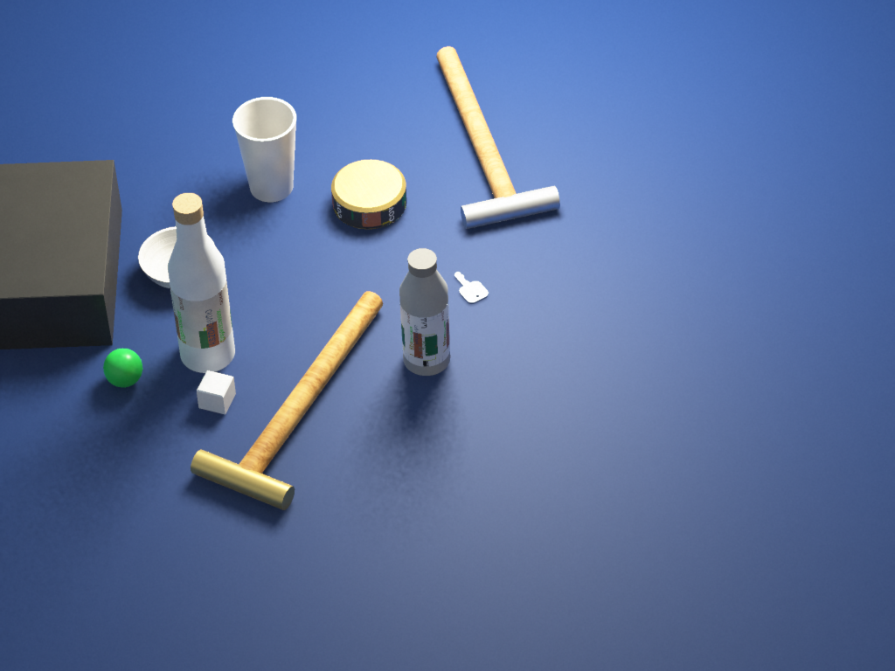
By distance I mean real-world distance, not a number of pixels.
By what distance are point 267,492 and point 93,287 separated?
1.022 ft

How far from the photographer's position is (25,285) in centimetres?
292.4

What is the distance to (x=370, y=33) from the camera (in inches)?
130.09

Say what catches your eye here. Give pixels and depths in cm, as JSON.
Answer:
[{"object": "can", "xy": [369, 194], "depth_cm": 307.0}, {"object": "hammer", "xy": [287, 417], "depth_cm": 286.7}]

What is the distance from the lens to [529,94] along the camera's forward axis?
126.95 inches

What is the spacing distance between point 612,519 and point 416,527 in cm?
20.2

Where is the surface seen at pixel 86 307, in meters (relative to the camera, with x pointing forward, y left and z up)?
(2.927, 0.389, 0.030)

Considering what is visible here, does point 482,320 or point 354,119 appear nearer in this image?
point 482,320

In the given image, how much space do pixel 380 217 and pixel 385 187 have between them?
37 mm

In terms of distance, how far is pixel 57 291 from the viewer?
2917 millimetres

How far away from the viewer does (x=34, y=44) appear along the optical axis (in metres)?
3.306

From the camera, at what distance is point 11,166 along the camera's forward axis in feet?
9.997

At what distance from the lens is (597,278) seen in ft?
9.918

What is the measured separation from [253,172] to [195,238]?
28.5cm

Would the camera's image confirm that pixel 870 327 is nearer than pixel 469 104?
Yes

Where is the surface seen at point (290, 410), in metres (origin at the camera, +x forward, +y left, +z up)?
(2.872, 0.166, -0.079)

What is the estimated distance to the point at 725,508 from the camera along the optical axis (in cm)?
280.2

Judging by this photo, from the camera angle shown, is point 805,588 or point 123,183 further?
point 123,183
